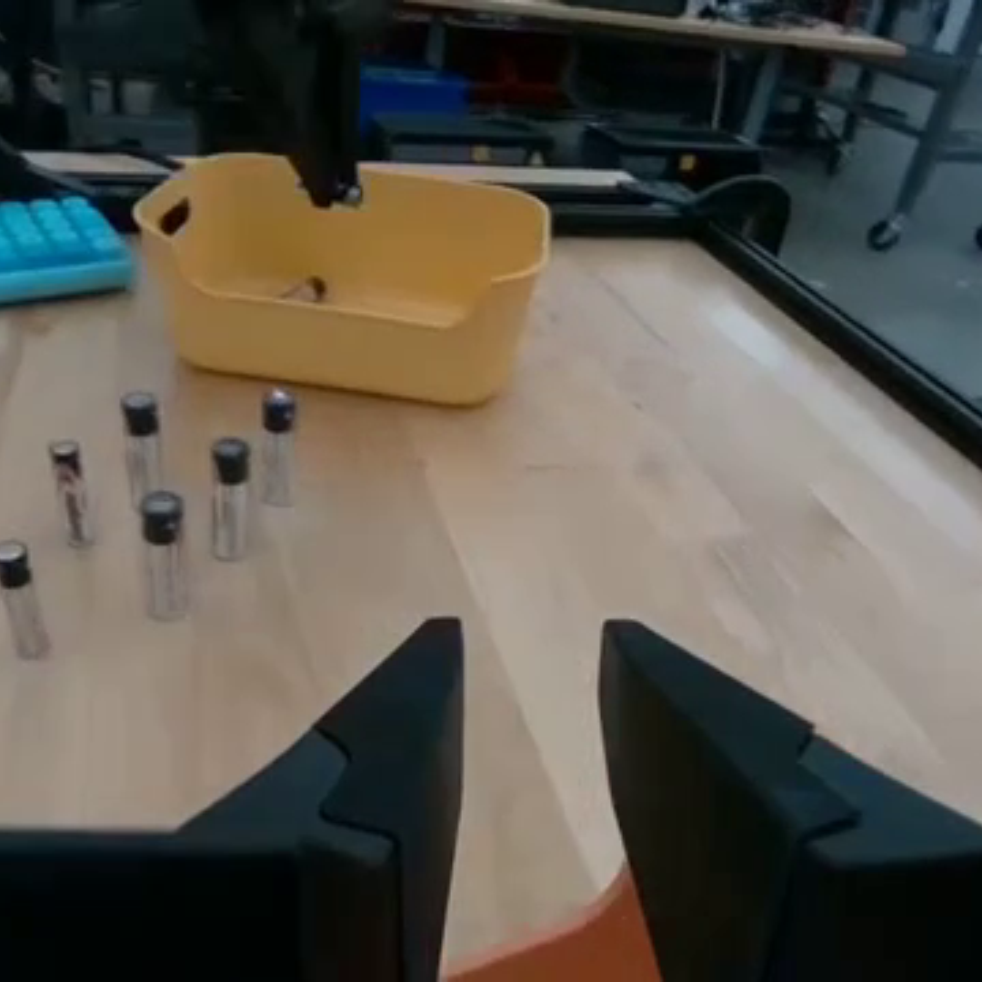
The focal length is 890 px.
(1) What is the Euclidean distance from the gripper fingertips to the copper-bodied battery located at (15, 574)? (in centimetres) A rough figure will do. Answer in JSON.
Solution: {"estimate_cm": 22}
(2) In this picture, the yellow tray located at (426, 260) is left of the gripper or right? Answer in JSON.
Solution: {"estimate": "left"}
(3) What advance is still needed to bring the fingertips level with the yellow tray? (in centimetres) A rough figure will do. Answer in JSON.
Solution: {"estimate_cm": 45}
